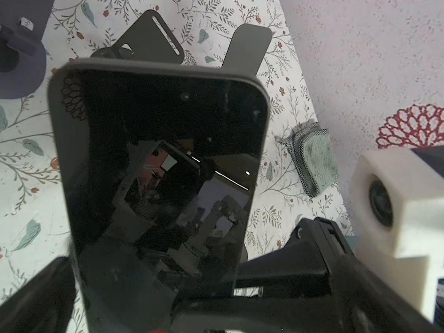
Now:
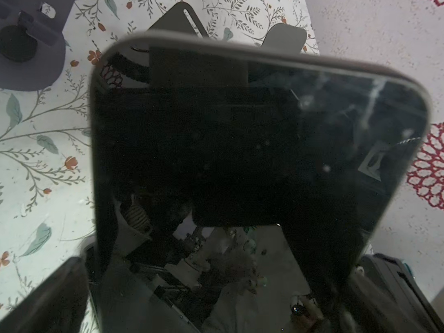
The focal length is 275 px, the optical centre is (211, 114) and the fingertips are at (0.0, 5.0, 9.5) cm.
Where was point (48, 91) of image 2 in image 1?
[31, 98]
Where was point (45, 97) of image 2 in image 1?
[29, 103]
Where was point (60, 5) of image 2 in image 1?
[37, 18]
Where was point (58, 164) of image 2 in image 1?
[44, 165]
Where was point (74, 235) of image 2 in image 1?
[62, 229]
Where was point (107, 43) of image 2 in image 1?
[86, 50]
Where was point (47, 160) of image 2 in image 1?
[33, 161]
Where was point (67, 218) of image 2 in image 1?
[55, 214]
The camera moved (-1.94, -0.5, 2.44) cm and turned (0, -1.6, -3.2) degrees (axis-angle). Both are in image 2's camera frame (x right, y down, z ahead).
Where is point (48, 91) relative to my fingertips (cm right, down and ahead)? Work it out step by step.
In image 1: (31, 98)
Lens distortion: small
Corrected for the turn = (31, 98) rotated by (0, 1.6, 3.2) degrees = (43, 89)
Parallax in x = 43 - 48 = -5 px, too small to triangulate
Depth by eye ~ 26.0 cm
Right of the camera ~ -15.4 cm
Down from the camera ~ -2.0 cm
Offset = (right, down, depth) - fingertips = (-15.4, -2.0, 26.0) - (0.0, 5.0, 9.5) = (-15.4, -7.0, 16.5) cm
Between the fingers? no
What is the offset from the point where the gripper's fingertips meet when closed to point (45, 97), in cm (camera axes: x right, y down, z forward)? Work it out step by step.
In image 1: (29, 103)
Lens distortion: small
Corrected for the turn = (29, 103) rotated by (0, 1.6, 3.2) degrees = (41, 93)
Parallax in x = 41 - 45 = -4 px, too small to triangulate
Depth by eye ~ 25.7 cm
Right of the camera = (x - centre x) * depth / focal length = (45 - 211) * 25.7 / 275 = -15.5 cm
Down from the camera = (y - centre y) * depth / focal length = (97 - 114) * 25.7 / 275 = -1.6 cm
Offset = (right, down, depth) - fingertips = (-15.5, -1.6, 25.7) - (0.0, 5.0, 9.5) = (-15.5, -6.6, 16.2) cm
Between the fingers? no
